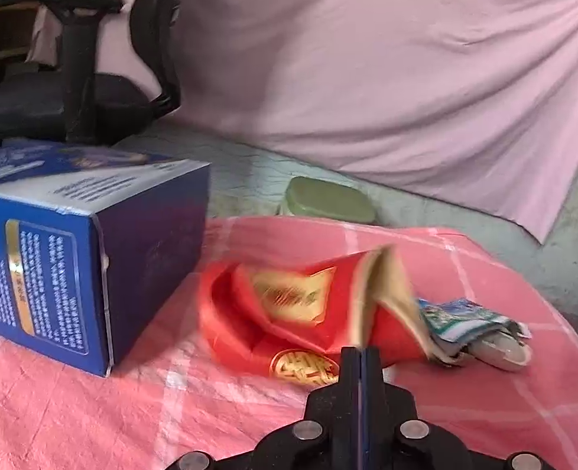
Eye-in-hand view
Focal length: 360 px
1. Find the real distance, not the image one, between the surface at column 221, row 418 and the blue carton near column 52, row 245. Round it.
10cm
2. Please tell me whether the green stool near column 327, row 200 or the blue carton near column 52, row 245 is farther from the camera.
the green stool
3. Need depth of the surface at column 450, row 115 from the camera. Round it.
91cm
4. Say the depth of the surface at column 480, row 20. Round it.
78cm
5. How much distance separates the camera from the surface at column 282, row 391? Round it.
16cm
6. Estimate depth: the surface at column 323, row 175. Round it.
105cm
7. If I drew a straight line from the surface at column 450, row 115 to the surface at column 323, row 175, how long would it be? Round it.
41cm
